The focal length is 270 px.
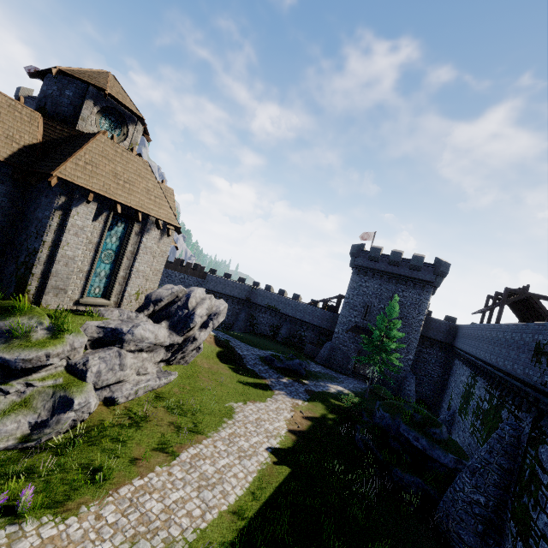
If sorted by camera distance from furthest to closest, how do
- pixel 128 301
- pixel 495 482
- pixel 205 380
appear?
pixel 205 380, pixel 128 301, pixel 495 482

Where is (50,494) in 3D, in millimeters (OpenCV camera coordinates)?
(-6748, 6645, 8258)

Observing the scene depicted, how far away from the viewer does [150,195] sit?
16.1 m

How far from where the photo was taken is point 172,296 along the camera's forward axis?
1814cm

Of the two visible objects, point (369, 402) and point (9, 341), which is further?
point (369, 402)

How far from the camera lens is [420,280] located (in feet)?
110

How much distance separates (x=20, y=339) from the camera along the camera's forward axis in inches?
407

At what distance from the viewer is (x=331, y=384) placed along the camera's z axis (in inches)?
1139

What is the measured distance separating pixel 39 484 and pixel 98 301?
26.9 feet

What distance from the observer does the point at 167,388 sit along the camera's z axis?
1606 centimetres

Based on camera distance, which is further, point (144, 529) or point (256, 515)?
point (256, 515)

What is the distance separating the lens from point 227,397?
1842 cm

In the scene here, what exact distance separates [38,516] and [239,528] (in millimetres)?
6066

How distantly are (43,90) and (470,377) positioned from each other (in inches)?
1404

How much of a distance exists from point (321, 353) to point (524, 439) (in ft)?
87.4

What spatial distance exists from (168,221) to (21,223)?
6.75m

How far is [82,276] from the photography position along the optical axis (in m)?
13.8

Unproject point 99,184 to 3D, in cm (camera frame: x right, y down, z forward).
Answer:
(-845, -434, 1328)

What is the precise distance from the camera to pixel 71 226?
41.7ft

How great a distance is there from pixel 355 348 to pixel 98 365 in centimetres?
3081

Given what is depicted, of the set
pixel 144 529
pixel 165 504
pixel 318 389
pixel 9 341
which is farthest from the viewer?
pixel 318 389

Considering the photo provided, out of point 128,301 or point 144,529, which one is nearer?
point 144,529

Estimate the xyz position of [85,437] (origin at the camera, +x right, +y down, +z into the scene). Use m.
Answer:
(-7.50, 6.51, 10.88)
